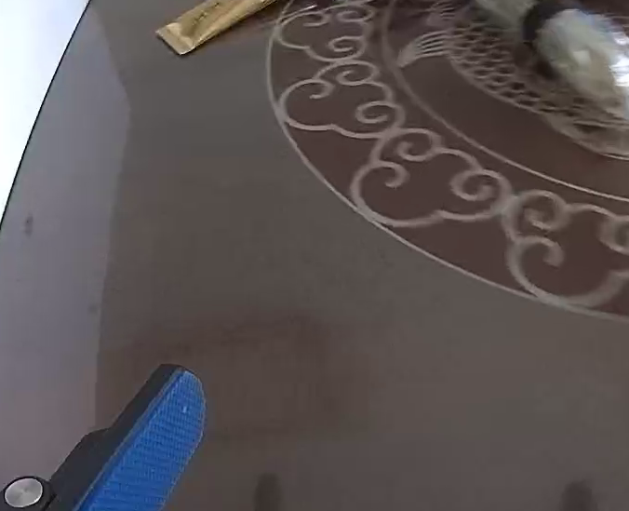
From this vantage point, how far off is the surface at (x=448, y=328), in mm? 168 mm
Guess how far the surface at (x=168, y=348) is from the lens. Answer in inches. 7.0 in
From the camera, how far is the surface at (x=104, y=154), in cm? 23.5 cm
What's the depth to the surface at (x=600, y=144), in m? 0.204 m
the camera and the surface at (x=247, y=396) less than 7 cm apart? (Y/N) N
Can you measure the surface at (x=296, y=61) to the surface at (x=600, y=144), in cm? 13.9 cm
